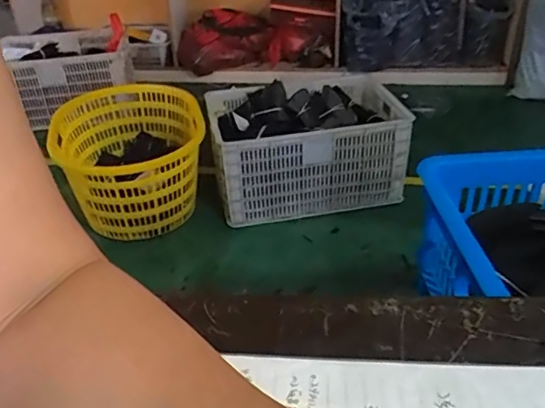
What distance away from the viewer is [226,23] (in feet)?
9.229

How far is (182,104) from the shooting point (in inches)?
76.36

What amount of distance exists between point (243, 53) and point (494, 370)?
8.976ft

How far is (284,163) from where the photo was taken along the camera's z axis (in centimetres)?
165.6

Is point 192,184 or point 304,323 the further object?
point 192,184

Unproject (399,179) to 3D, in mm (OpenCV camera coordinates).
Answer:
(437, -86, 1854)

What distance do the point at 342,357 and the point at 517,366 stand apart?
89 millimetres

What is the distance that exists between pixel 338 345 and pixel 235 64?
8.798 ft

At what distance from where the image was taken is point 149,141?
196.6cm

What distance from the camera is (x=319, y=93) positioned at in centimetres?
186.8

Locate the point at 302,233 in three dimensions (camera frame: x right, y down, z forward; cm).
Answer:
(10.0, 9.6, 176.7)

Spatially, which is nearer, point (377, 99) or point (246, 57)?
point (377, 99)

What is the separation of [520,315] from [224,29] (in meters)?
2.711

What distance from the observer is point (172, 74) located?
111.58 inches

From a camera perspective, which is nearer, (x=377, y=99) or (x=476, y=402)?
(x=476, y=402)

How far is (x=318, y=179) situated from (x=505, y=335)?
1.403 meters

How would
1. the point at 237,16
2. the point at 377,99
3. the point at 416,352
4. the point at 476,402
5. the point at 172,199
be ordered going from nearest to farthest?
the point at 476,402 → the point at 416,352 → the point at 172,199 → the point at 377,99 → the point at 237,16

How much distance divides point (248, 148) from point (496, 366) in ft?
4.398

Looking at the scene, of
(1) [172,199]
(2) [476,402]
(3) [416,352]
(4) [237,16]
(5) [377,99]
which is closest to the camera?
(2) [476,402]

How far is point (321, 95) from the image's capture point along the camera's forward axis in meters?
1.856

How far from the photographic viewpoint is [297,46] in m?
2.865

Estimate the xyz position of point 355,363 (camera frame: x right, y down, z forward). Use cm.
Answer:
(4.4, 8.5, 28.5)

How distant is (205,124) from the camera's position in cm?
183.8
